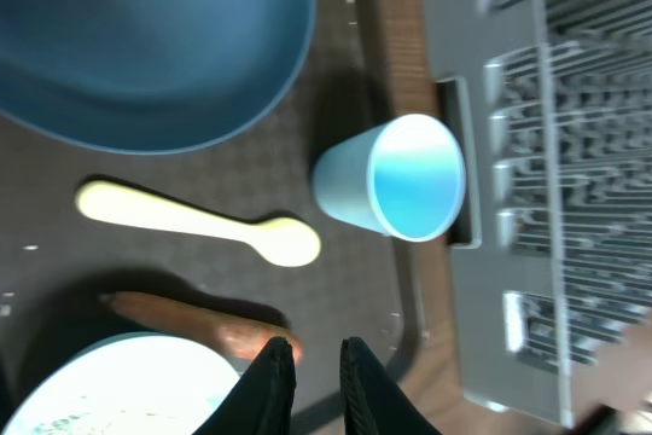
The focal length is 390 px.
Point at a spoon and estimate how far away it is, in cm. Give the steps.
Location: (283, 239)
Edge pixels: (76, 200), (319, 248)
Apparent size = sqrt((319 - 76)^2 + (248 - 200)^2) = 248 px
Real size ≈ 16.0 cm
Depth = focal length * real size / apparent size = 390 * 16.0 / 248 = 25.2 cm
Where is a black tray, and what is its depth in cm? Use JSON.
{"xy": [23, 261], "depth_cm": 20.7}
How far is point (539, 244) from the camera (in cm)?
30.5
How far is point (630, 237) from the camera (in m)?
0.504
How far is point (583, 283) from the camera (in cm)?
45.5
